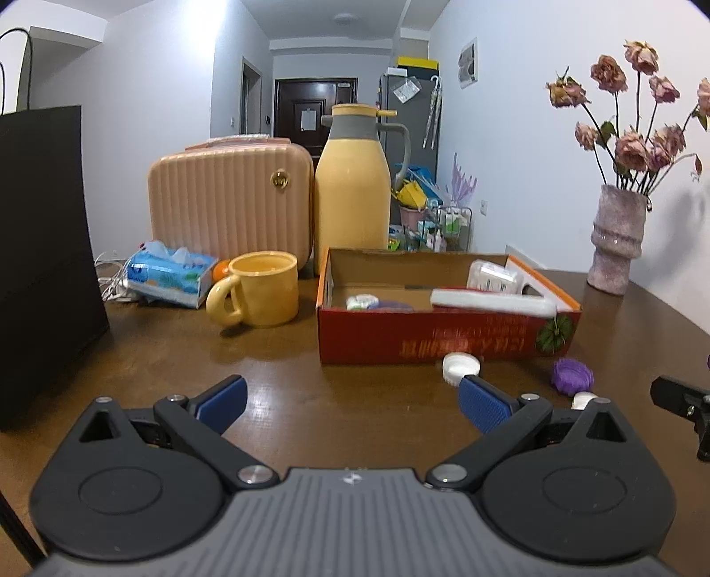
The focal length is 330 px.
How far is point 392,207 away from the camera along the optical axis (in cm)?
306.9

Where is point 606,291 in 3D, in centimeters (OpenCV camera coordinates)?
(57.8, -1.0, 59.9)

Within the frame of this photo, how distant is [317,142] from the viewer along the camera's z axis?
4342mm

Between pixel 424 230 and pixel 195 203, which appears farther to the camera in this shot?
pixel 424 230

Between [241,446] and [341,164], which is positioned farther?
[341,164]

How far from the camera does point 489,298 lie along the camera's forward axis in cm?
34.6

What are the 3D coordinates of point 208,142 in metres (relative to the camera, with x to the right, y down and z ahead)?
(-0.283, -0.299, 0.550)

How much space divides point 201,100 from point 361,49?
2731 mm

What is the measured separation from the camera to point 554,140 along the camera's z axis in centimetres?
108.1

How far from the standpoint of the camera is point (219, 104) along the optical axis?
240.6 centimetres

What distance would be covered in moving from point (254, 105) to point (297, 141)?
0.930 meters

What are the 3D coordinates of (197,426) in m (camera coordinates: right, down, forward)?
(-0.041, 0.034, 0.075)

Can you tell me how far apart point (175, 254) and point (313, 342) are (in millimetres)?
264

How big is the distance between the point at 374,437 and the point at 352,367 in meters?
0.106

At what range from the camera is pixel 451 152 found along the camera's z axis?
245.6 cm

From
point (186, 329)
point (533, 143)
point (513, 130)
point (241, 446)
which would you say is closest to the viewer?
point (241, 446)

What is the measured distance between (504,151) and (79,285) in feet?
6.125

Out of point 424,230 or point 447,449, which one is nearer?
point 447,449

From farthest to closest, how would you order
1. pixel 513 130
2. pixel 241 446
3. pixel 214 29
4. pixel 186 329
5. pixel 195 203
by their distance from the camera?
1. pixel 214 29
2. pixel 513 130
3. pixel 195 203
4. pixel 186 329
5. pixel 241 446

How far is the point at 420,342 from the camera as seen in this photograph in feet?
1.145

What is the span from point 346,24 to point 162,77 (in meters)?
2.349

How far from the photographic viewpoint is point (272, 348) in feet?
1.273

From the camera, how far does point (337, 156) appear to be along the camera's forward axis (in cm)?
52.1
